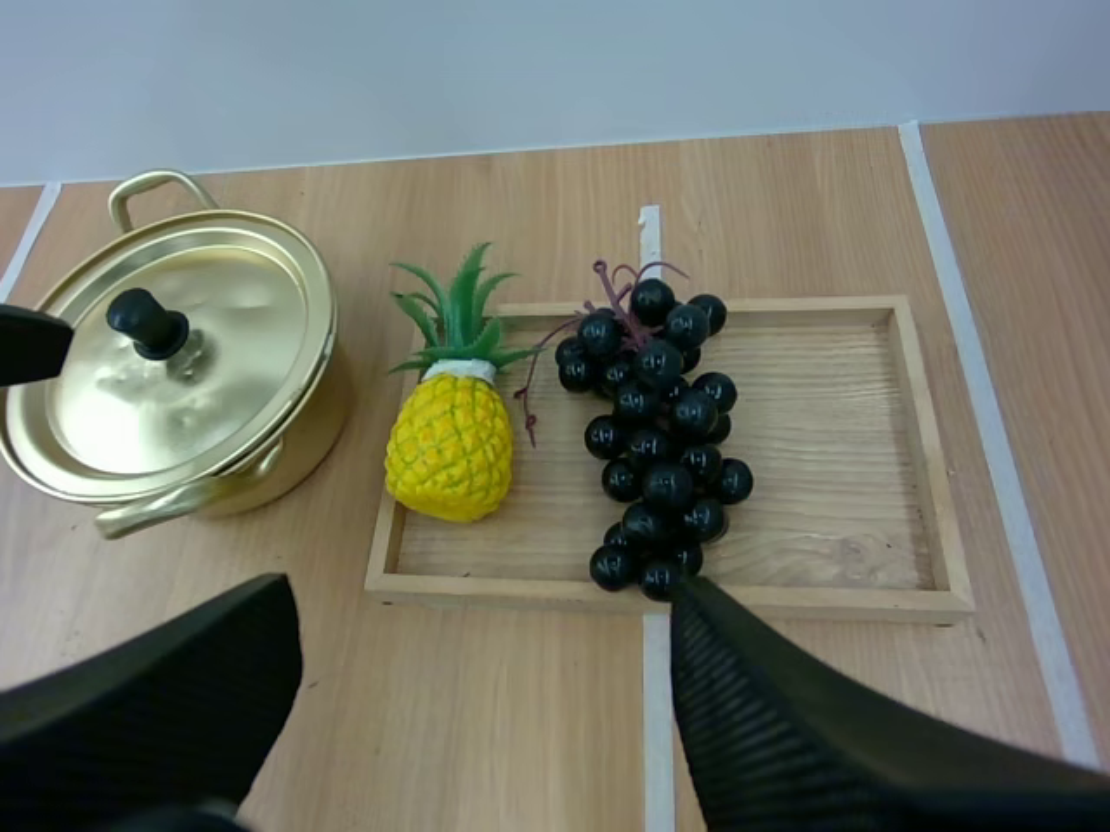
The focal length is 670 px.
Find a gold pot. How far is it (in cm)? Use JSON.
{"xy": [198, 399], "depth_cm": 30.9}
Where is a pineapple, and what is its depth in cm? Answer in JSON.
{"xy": [448, 455], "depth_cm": 28.7}
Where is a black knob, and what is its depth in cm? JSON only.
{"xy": [160, 330], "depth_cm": 31.0}
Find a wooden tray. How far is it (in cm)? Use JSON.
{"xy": [845, 533], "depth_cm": 30.7}
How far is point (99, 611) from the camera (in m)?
0.346
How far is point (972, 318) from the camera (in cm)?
35.7
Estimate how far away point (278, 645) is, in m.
0.108
